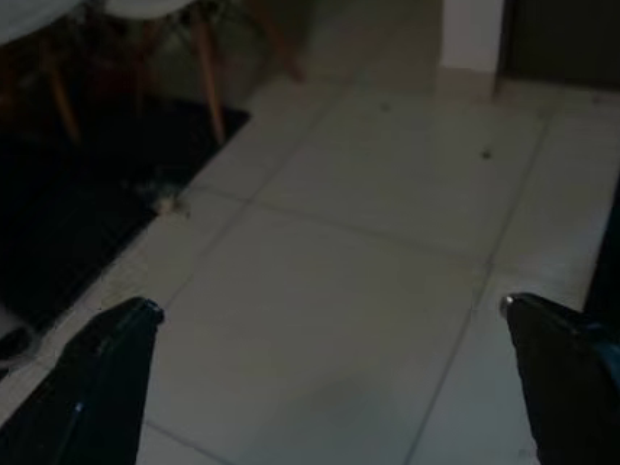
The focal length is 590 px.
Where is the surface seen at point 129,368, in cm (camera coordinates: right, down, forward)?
(-2.8, 2.1, 9.1)

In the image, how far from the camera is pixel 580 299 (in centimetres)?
108.5

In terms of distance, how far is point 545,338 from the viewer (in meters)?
0.096

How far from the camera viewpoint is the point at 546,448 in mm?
94

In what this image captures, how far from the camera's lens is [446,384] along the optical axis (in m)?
0.998

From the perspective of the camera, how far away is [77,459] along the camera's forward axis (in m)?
0.071

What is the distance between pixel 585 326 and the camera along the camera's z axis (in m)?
0.088

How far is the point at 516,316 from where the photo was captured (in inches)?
4.25

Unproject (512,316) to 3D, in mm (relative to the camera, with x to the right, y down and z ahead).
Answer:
(38, 16, 110)

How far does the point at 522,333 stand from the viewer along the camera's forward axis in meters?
0.106

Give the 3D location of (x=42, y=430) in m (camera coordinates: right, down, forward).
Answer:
(-0.033, 0.024, 0.071)

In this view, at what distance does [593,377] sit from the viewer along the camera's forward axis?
8.0cm
